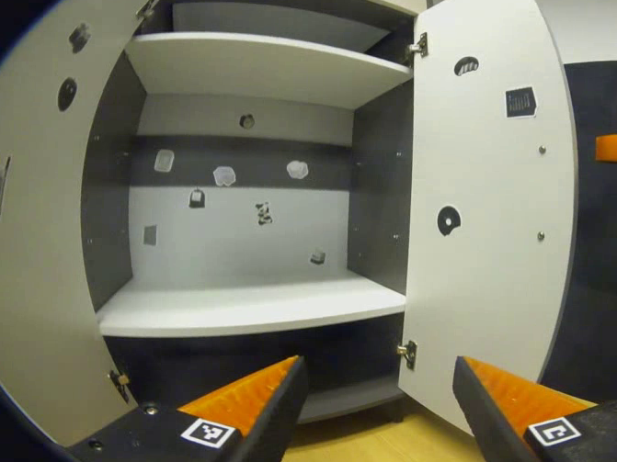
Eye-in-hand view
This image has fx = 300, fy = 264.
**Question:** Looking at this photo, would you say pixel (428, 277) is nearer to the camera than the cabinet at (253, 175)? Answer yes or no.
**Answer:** yes

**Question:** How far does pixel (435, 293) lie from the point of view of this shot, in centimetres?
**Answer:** ~34.8 centimetres

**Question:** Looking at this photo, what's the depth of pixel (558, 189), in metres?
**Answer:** ~0.191 metres

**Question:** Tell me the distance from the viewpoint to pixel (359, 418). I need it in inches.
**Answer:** ~18.0 inches

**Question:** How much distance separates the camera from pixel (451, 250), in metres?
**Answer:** ~0.325 metres

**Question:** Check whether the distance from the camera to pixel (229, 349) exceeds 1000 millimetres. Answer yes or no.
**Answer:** no

